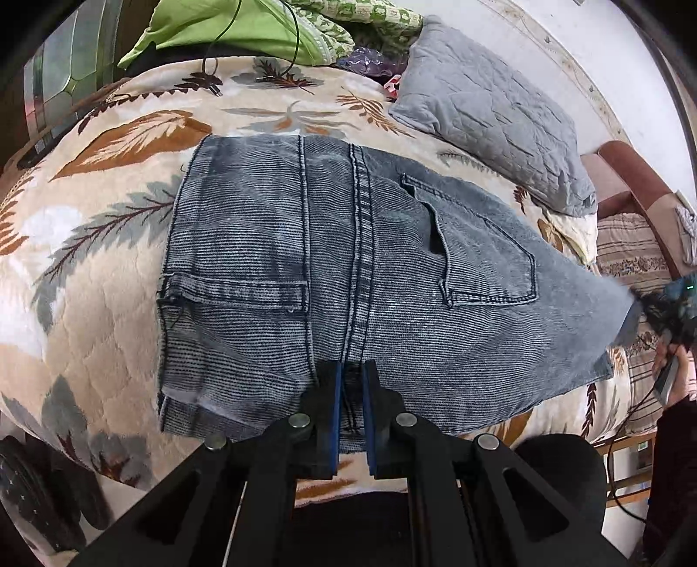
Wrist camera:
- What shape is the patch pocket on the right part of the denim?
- It is roughly four-sided, like a slanted rectangle.
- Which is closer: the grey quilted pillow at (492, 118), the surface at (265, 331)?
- The surface at (265, 331) is the nearer one.
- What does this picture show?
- A wide-angle view from a gripper shows a dark grey denim garment spread on a leaf-patterned bedspread, with a pillow and green fabric behind it and part of a person holding a device at the right.
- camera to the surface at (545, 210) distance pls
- Roughly 572 mm from the viewpoint.
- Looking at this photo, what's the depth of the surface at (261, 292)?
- 108 mm or so.
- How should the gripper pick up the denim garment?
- Pinch a fold or edge of the fabric.
